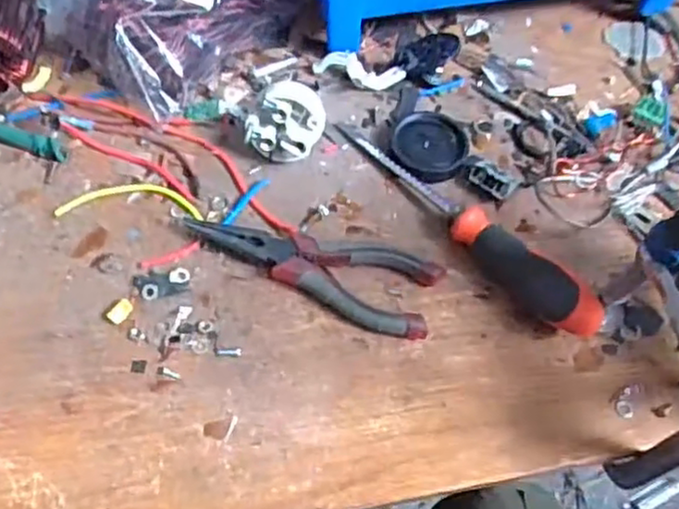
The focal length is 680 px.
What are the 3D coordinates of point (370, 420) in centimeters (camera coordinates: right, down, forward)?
(1.7, 9.1, 37.4)

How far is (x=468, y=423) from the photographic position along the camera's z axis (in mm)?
376

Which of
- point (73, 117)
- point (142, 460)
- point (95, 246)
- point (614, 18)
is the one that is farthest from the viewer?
point (614, 18)

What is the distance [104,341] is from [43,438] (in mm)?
60

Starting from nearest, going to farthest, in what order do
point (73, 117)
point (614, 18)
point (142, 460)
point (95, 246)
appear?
point (142, 460) < point (95, 246) < point (73, 117) < point (614, 18)

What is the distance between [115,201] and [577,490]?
0.916m

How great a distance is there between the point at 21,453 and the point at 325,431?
158mm

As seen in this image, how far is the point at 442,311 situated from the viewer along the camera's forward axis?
0.409m

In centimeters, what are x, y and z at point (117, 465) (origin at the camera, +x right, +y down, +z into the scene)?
(-11.5, 10.9, 35.3)

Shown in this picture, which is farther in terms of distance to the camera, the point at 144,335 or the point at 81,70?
the point at 81,70

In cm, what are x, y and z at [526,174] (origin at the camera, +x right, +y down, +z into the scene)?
(12.8, -5.5, 46.7)

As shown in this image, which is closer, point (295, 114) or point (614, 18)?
point (295, 114)

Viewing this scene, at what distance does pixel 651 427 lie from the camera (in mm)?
379

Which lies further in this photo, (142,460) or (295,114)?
(295,114)

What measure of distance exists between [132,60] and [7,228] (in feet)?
0.437

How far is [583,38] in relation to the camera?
1.792 ft

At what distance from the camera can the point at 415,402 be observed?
0.379 meters

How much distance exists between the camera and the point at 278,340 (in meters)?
0.392

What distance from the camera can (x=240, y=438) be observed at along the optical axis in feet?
1.193

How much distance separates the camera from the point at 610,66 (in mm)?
529

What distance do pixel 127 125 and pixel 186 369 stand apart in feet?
0.614

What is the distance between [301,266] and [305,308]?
0.085 feet

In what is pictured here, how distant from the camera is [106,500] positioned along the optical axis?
344 millimetres
